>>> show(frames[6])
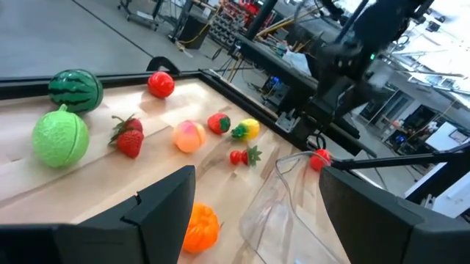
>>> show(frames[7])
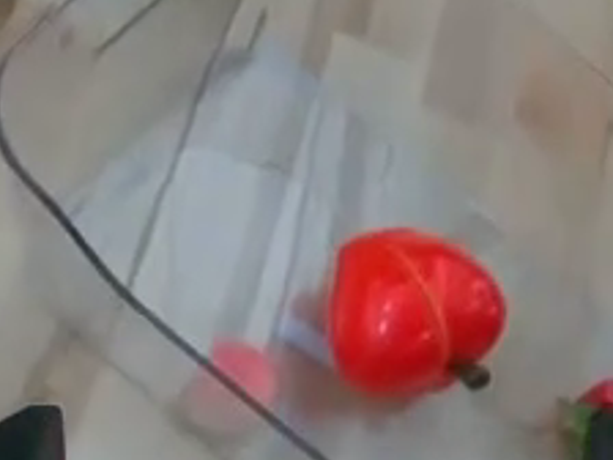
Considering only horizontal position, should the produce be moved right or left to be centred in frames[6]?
Right

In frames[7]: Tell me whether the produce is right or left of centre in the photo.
Right

